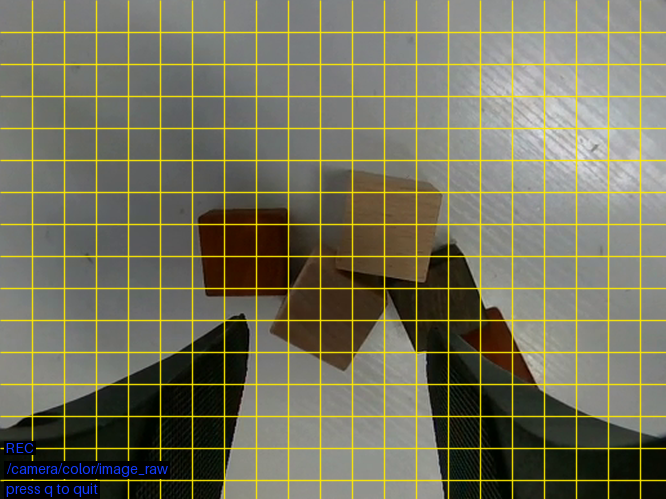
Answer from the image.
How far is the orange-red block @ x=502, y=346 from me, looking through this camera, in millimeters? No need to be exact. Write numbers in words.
One hundred eighty-six millimetres
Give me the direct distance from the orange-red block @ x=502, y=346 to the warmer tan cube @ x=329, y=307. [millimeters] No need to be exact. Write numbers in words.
Sixty-nine millimetres
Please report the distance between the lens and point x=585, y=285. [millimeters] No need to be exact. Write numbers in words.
One hundred ninety-one millimetres
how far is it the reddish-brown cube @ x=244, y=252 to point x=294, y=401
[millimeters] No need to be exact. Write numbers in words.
Seventy millimetres
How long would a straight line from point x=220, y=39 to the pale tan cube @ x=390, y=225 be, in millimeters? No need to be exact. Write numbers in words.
Eighty-seven millimetres
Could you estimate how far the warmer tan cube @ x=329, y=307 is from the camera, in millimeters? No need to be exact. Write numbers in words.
One hundred sixty-seven millimetres
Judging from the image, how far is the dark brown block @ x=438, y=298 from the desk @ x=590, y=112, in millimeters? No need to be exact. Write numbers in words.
Eighty-five millimetres
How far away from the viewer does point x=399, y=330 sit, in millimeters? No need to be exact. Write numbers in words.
One hundred ninety-eight millimetres
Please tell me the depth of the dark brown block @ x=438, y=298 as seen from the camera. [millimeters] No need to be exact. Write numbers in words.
One hundred seventy-nine millimetres
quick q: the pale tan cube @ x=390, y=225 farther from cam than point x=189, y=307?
Nope
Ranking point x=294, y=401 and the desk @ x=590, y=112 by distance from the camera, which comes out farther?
Point x=294, y=401
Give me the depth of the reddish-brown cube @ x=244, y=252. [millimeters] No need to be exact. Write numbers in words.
One hundred seventy-nine millimetres
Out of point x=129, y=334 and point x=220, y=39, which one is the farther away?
Point x=129, y=334
